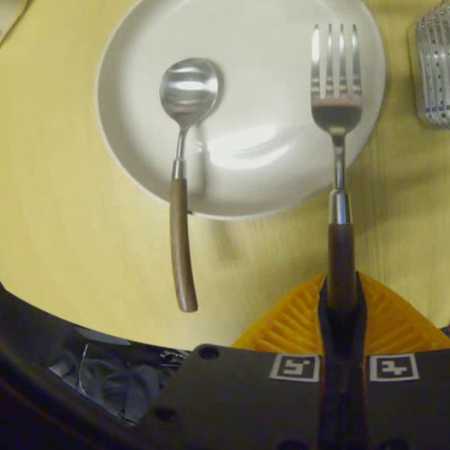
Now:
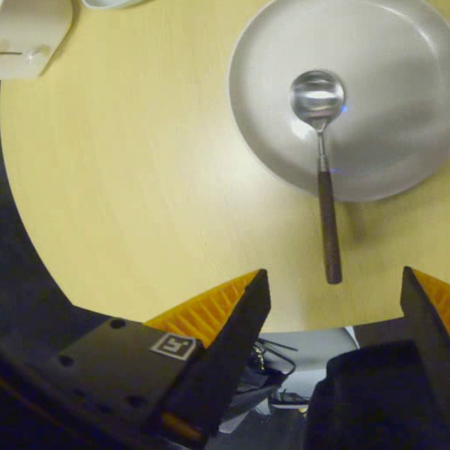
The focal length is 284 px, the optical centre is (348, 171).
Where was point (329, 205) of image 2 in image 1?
[181, 220]
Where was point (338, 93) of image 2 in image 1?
[211, 85]
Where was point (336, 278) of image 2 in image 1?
[191, 306]
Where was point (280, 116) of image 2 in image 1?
[152, 110]
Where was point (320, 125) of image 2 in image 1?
[185, 122]
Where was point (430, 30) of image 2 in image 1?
[341, 11]
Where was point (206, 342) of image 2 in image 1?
on the gripper
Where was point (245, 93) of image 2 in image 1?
[122, 83]
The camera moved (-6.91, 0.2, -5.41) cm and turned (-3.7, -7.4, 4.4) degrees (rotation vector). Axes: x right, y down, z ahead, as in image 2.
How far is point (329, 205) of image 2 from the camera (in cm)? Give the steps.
In image 1: (181, 220)
Lens distortion: too large to triangulate
Depth: about 22.4 cm
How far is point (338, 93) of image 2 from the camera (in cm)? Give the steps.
In image 1: (211, 85)
Lens distortion: too large to triangulate
Depth: about 23.9 cm
